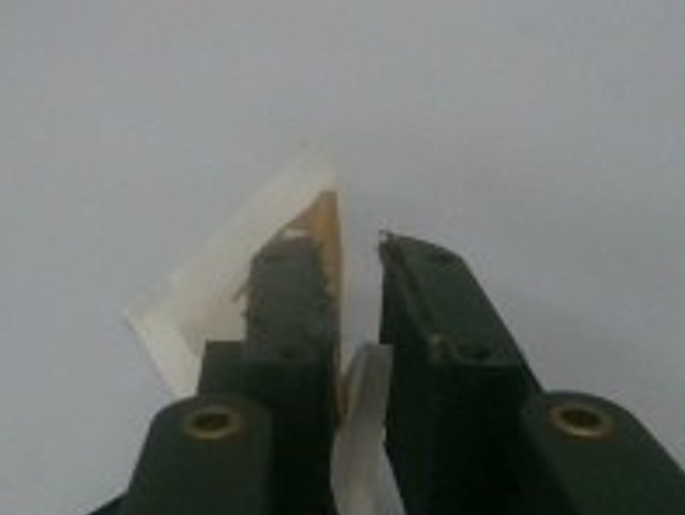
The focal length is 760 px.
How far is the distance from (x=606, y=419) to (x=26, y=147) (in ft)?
0.472

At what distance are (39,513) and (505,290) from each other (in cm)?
9.3

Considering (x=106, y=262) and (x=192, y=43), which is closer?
(x=106, y=262)

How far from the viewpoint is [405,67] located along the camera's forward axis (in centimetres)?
18.3

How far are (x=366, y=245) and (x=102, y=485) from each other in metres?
0.067

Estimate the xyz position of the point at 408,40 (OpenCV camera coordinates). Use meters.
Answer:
(0.016, -0.054, 0.189)

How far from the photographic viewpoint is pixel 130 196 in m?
0.161

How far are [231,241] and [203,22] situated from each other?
0.246 ft

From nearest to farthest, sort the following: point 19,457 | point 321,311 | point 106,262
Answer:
point 321,311 < point 19,457 < point 106,262

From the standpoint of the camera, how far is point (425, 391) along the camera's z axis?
0.080 meters

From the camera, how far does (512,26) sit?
0.191 meters

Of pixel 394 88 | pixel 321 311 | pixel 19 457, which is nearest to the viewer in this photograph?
pixel 321 311

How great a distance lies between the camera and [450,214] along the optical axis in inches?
6.26

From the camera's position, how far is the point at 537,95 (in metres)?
0.178

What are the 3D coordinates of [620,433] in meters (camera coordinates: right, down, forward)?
(0.025, 0.016, 0.070)

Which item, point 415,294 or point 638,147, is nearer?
point 415,294

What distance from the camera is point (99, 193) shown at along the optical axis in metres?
0.162

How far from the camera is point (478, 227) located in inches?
6.18

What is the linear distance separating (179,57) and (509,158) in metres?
0.084

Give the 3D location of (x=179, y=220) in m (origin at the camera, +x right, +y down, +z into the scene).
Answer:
(-0.035, -0.008, 0.158)

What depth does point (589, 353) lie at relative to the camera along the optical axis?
5.58 inches

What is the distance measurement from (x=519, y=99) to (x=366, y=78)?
0.117 feet

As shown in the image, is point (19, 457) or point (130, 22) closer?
point (19, 457)
